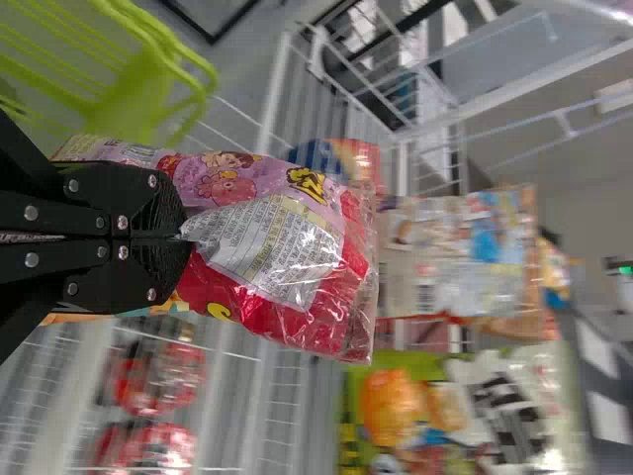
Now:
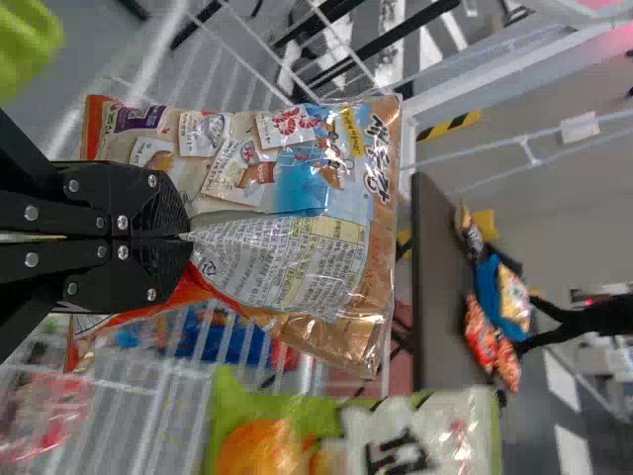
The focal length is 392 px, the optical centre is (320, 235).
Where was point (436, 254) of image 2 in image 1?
hidden
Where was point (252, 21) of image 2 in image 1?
[280, 9]
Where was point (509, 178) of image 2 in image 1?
[545, 152]
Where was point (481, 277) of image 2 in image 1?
hidden
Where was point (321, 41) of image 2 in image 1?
[348, 22]
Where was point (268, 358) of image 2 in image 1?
hidden
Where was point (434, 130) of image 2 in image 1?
hidden
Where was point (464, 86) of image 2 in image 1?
[523, 90]
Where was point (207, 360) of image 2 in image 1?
hidden
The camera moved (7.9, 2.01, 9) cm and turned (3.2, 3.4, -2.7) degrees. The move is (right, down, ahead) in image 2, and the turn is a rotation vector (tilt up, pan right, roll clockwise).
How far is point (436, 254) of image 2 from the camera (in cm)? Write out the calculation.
Same point in image 1: hidden, so can't triangulate
Depth ~ 119.1 cm
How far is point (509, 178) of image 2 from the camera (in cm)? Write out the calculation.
Same point in image 1: (545, 152)
Lens distortion: small
Without the rotation = (545, 152) rotated by (-3.2, -3.4, 2.7) degrees = (516, 187)
Shift in y = 187 - 178 = 9 px, too small to triangulate
Depth ~ 155.9 cm
